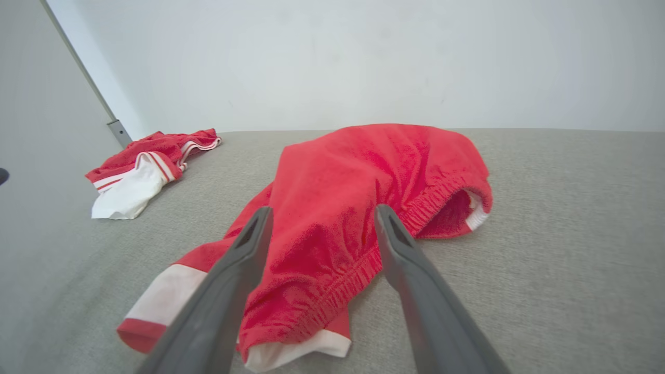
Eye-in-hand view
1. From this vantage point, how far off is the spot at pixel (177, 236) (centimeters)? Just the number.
27.5
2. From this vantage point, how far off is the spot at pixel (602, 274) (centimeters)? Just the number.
15.3
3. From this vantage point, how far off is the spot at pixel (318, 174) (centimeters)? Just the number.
19.6
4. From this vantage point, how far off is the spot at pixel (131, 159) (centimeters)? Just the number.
38.4
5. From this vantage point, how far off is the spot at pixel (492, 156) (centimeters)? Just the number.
27.8
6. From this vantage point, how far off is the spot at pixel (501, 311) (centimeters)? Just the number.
15.1
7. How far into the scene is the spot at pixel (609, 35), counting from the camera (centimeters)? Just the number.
36.4
